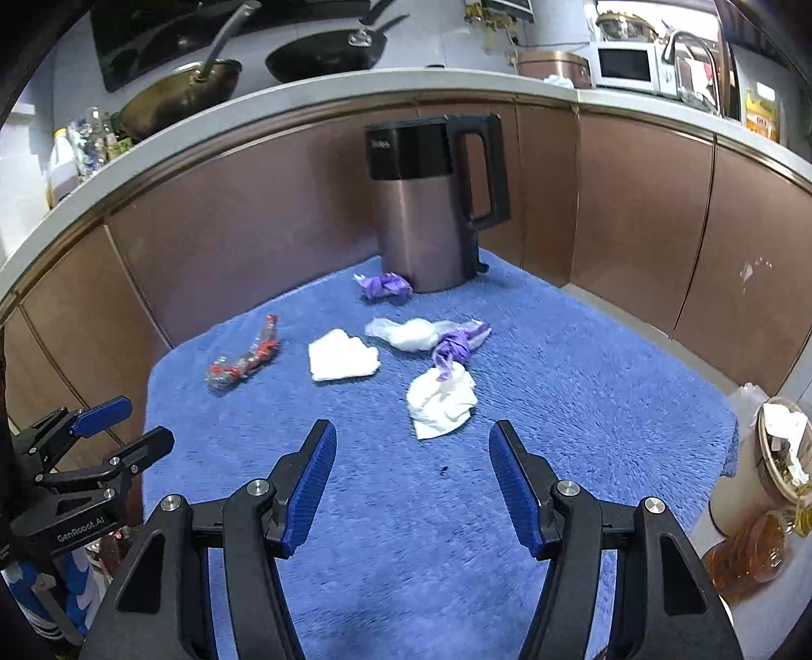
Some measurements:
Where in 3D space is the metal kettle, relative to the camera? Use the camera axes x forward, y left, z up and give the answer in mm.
(363, -25, 177)
